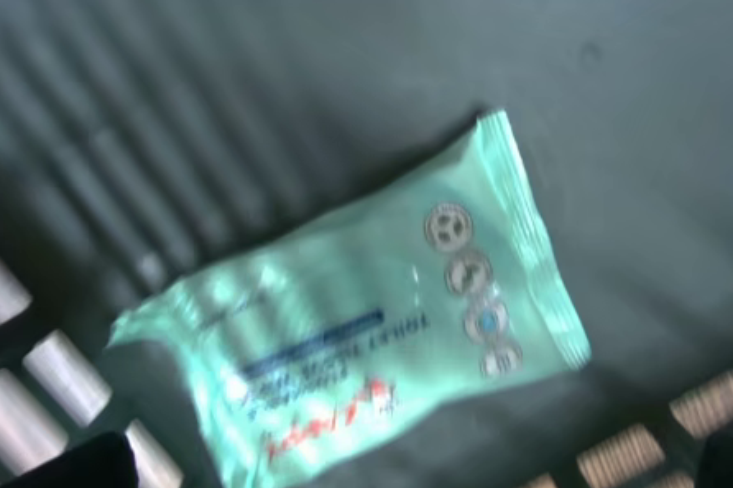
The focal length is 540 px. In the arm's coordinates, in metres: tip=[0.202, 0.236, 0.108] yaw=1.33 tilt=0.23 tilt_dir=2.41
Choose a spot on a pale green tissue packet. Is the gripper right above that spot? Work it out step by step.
Pale green tissue packet: pixel (398, 313)
Where the gripper would land: (379, 329)
Gap right in the picture ≈ 0.006 m
Gap up in the picture ≈ 0.005 m
Picture right, in the arm's axes = (cos(yaw), sin(yaw)) = (cos(1.33), sin(1.33)) = (0.238, 0.971)
Picture up, in the arm's axes = (-sin(yaw), cos(yaw)) = (-0.971, 0.238)
Move = gap right × picture right + gap up × picture up = 0.006 × (0.238, 0.971) + 0.005 × (-0.971, 0.238) = (-0.003, 0.007) m
Target = tip + move = (0.202, 0.236) + (-0.003, 0.007) = (0.199, 0.243) m
Length of the move = √((-0.003)² + 0.007²) = 0.008 m
Lined up (within 0.02 m)? 0.008 < 0.02, so yes
